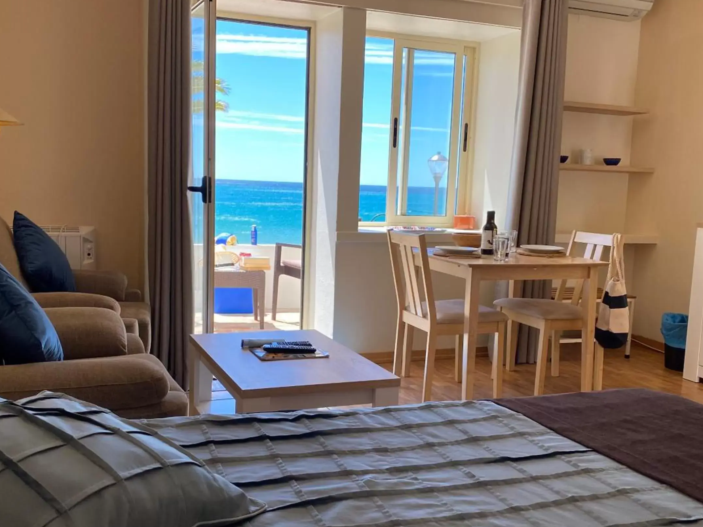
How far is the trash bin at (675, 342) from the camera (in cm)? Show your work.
Opposite edges: (675, 312), (671, 370)
True size ≈ 37.8 cm
Size in the image = sqrt((675 - 671)^2 + (370 - 312)^2) = 58 px
Focal length ≈ 710 px
Depth = focal length * true size / size in the image = 710 * 37.8 / 58 = 462.7 cm
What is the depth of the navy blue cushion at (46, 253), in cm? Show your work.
Opposite edges: (15, 210), (41, 292)
True size ≈ 39.1 cm
Size in the image = sqrt((41 - 15)^2 + (292 - 210)^2) = 86 px
Depth = focal length * true size / size in the image = 710 * 39.1 / 86 = 322.8 cm
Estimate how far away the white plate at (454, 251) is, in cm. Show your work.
Opposite edges: (429, 251), (479, 251)
True size ≈ 26.4 cm
Size in the image = 479 - 429 = 50 px
Depth = focal length * true size / size in the image = 710 * 26.4 / 50 = 374.9 cm
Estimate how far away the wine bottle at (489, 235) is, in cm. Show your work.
Opposite edges: (492, 210), (485, 255)
True size ≈ 23.9 cm
Size in the image = sqrt((492 - 485)^2 + (255 - 210)^2) = 46 px
Depth = focal length * true size / size in the image = 710 * 23.9 / 46 = 368.9 cm
